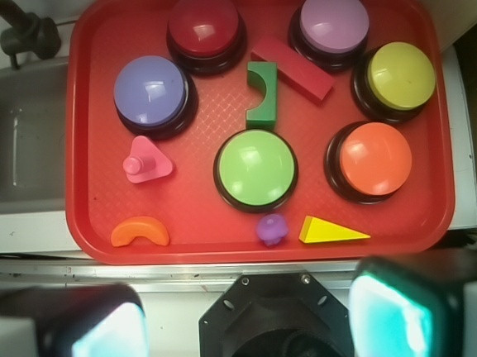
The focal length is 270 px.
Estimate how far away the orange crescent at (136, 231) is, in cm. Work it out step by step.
True size ~ 5.4 cm
Opposite edges: (112, 232), (167, 231)
Size in the image = sqrt((167 - 112)**2 + (232 - 231)**2) = 55 px
Depth = focal length * true size / size in the image = 270 * 5.4 / 55 = 26.5 cm
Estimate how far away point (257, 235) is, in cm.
28.3
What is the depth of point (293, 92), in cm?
29.4
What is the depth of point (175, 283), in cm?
27.8
